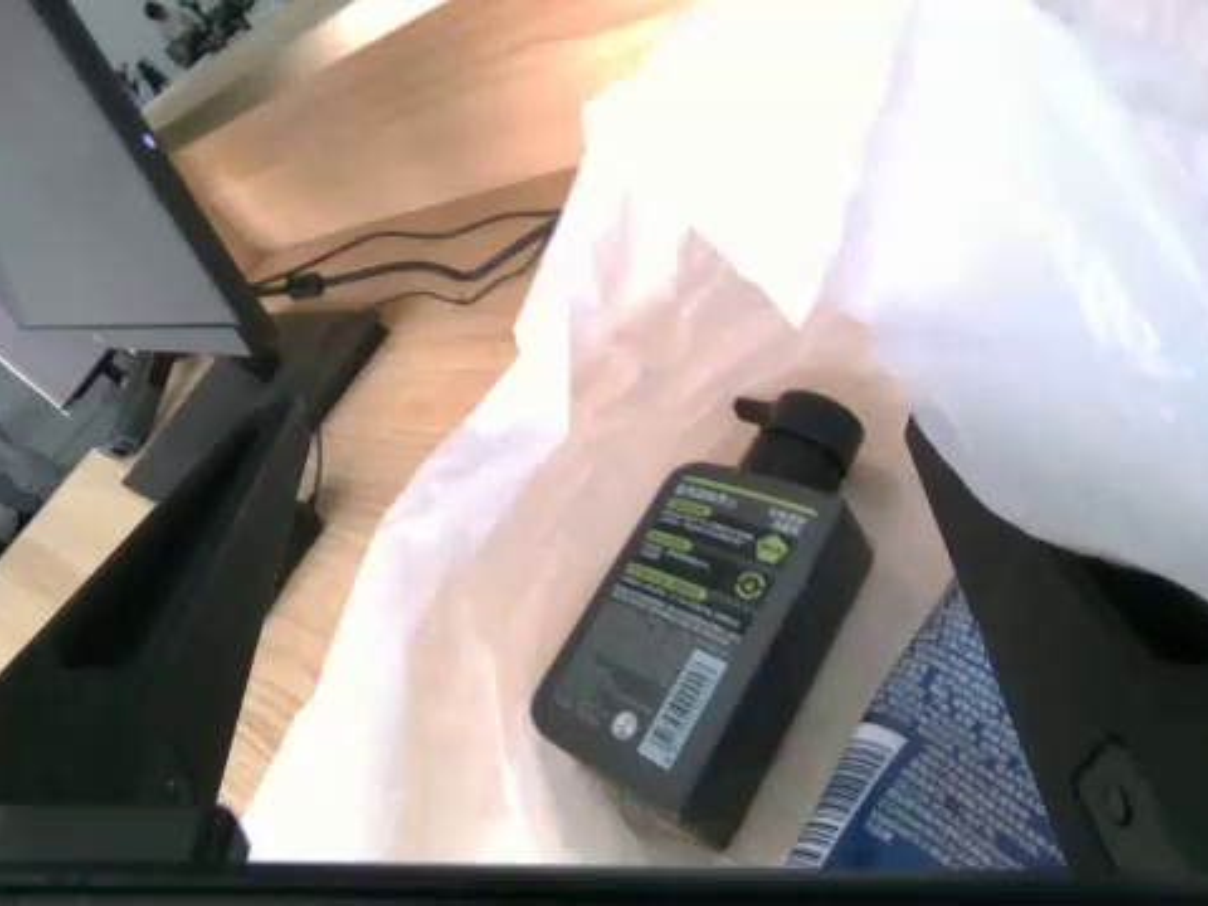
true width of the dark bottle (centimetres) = 7.0
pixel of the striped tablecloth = Not in view
